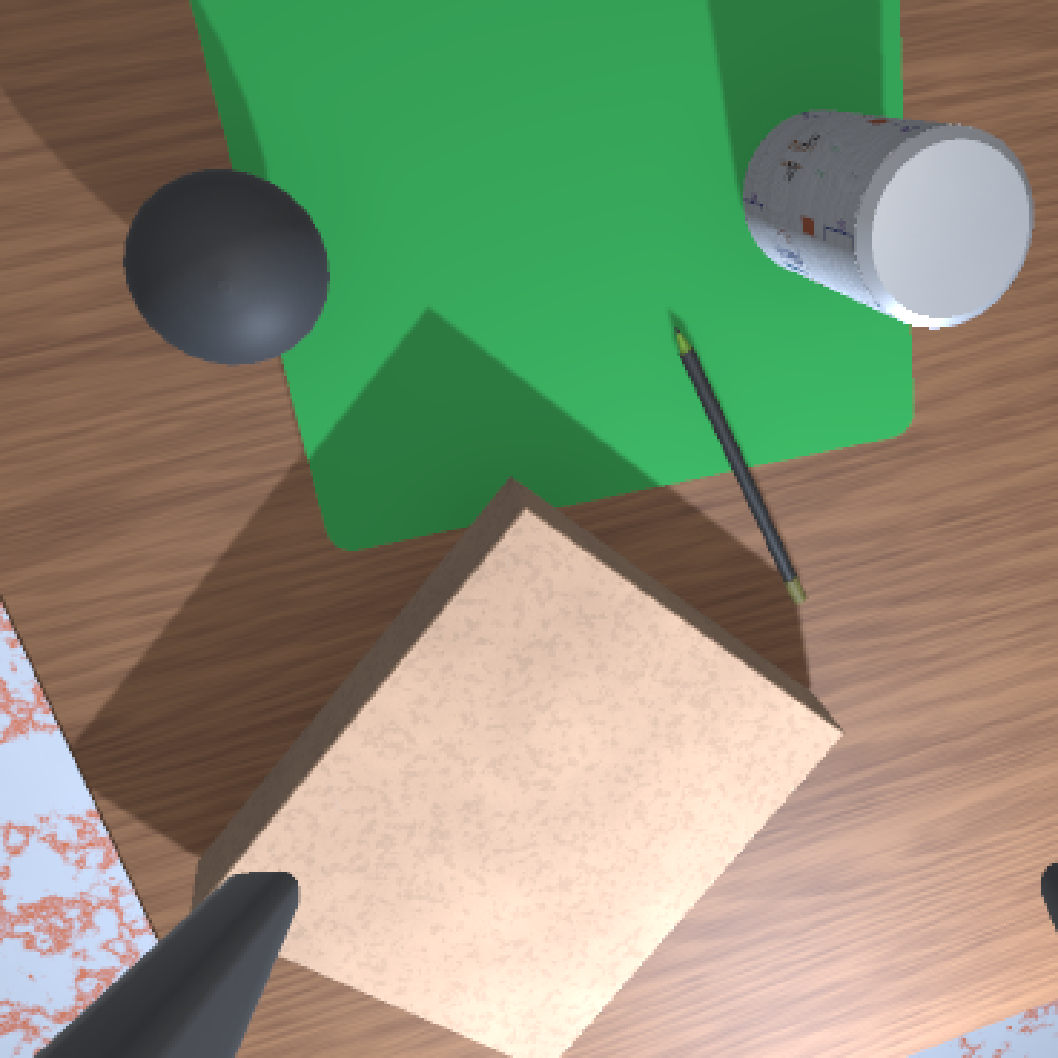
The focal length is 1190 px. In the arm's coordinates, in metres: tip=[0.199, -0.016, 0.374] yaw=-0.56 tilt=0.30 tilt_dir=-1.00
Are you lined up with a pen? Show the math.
Pen: pixel (741, 468)
Where the gripper would land: (396, 254)
Gap right in the image ≈ 0.142 m
Gap up in the image ≈ -0.098 m
Image right, in the arm's axes = (cos(yaw), sin(yaw)) = (cos(-0.56), sin(-0.56)) = (0.847, -0.531)
Image up, in the arm's axes = (-sin(yaw), cos(yaw)) = (0.531, 0.847)
Move = gap right × image right + gap up × image up = 0.142 × (0.847, -0.531) + (-0.098) × (0.531, 0.847) = (0.068, -0.158) m
Target = tip + move = (0.199, -0.016) + (0.068, -0.158) = (0.267, -0.174) m
Distance to move = √(0.068² + (-0.158)²) = 0.172 m
Lined up (within 0.02 m)? 0.172 ≥ 0.02, so no
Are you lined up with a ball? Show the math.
Ball: pixel (227, 268)
Where the gripper would land: (396, 254)
Gap right in the image ≈ -0.057 m
Gap up in the image ≈ 0.008 m
Image right, in the arm's axes = (cos(yaw), sin(yaw)) = (cos(-0.56), sin(-0.56)) = (0.847, -0.531)
Image up, in the arm's axes = (-sin(yaw), cos(yaw)) = (0.531, 0.847)
Move = gap right × image right + gap up × image up = -0.057 × (0.847, -0.531) + 0.008 × (0.531, 0.847) = (-0.044, 0.037) m
Target = tip + move = (0.199, -0.016) + (-0.044, 0.037) = (0.155, 0.021) m
Distance to move = √((-0.044)² + 0.037²) = 0.057 m
Lined up (within 0.02 m)? 0.057 ≥ 0.02, so no
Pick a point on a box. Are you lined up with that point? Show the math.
Box: pixel (523, 784)
Where the gripper would land: (396, 254)
Gap right in the image ≈ 0.032 m
Gap up in the image ≈ -0.223 m
Image right, in the arm's axes = (cos(yaw), sin(yaw)) = (cos(-0.56), sin(-0.56)) = (0.847, -0.531)
Image up, in the arm's axes = (-sin(yaw), cos(yaw)) = (0.531, 0.847)
Move = gap right × image right + gap up × image up = 0.032 × (0.847, -0.531) + (-0.223) × (0.531, 0.847) = (-0.091, -0.206) m
Target = tip + move = (0.199, -0.016) + (-0.091, -0.206) = (0.108, -0.222) m
Distance to move = √((-0.091)² + (-0.206)²) = 0.225 m
Lined up (within 0.02 m)? 0.225 ≥ 0.02, so no
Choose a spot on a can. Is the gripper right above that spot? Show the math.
Can: pixel (893, 210)
Where the gripper would land: (396, 254)
Gap right in the image ≈ 0.152 m
Gap up in the image ≈ 0.027 m
Image right, in the arm's axes = (cos(yaw), sin(yaw)) = (cos(-0.56), sin(-0.56)) = (0.847, -0.531)
Image up, in the arm's axes = (-sin(yaw), cos(yaw)) = (0.531, 0.847)
Move = gap right × image right + gap up × image up = 0.152 × (0.847, -0.531) + 0.027 × (0.531, 0.847) = (0.143, -0.058) m
Target = tip + move = (0.199, -0.016) + (0.143, -0.058) = (0.342, -0.074) m
Distance to move = √(0.143² + (-0.058)²) = 0.154 m
Lined up (within 0.02 m)? 0.154 ≥ 0.02, so no
